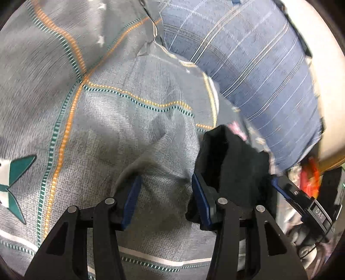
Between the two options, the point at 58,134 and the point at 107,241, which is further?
the point at 58,134

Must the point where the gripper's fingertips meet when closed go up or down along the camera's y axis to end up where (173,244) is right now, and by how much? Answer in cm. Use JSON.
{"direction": "down", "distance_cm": 6.9}

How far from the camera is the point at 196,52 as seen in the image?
1.010 ft

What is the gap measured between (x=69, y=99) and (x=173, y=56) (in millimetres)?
276

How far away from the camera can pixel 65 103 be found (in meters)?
0.102

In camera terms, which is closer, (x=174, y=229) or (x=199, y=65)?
(x=174, y=229)

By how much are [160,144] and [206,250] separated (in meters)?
0.158

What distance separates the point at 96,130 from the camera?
11.6 centimetres

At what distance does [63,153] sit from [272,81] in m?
0.564

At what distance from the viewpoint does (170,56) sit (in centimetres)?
27.7

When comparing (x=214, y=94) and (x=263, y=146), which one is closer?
(x=214, y=94)

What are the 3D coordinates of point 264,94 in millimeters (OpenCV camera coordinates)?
(347, -166, 359)

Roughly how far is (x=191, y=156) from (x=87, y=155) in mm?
111

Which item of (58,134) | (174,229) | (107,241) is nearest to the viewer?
(107,241)

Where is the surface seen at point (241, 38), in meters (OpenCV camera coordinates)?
(0.219, -0.299, 0.253)

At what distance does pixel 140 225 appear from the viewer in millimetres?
99

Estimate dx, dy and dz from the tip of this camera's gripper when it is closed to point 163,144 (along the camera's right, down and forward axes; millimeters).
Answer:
(-3, -32, 0)

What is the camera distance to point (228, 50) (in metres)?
0.285

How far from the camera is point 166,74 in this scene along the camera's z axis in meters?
0.223

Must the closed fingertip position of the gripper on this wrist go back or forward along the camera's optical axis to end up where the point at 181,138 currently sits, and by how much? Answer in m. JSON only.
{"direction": "forward", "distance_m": 0.022}

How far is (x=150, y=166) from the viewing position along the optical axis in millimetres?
115

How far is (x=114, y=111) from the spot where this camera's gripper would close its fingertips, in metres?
0.090

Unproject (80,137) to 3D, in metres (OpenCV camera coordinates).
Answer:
(-0.078, -0.003, 0.101)

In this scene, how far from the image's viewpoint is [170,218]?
113 millimetres

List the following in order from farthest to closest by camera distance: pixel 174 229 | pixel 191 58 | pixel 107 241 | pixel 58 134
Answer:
1. pixel 191 58
2. pixel 174 229
3. pixel 58 134
4. pixel 107 241

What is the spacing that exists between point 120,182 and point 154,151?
0.139ft

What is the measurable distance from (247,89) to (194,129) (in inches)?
13.26
